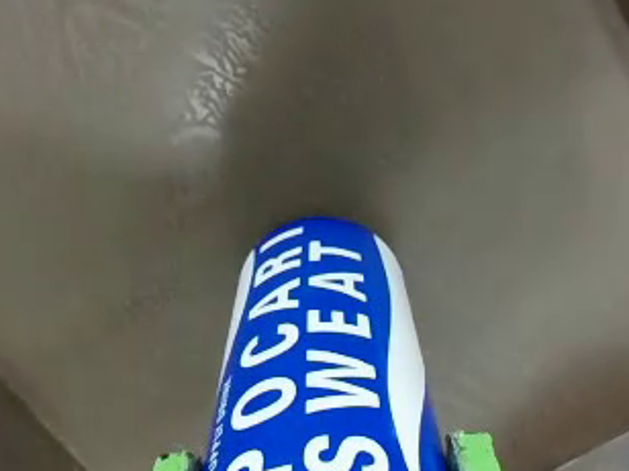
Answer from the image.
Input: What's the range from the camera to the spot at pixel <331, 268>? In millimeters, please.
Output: ~179 millimeters.
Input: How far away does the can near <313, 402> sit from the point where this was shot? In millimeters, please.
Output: ~131 millimeters.
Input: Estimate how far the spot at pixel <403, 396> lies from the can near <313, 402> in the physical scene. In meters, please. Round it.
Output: ~0.02 meters.
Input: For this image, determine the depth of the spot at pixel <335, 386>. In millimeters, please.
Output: ~136 millimeters.
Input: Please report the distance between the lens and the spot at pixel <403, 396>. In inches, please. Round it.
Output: ~6 inches.
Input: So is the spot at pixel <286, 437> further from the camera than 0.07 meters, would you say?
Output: Yes.
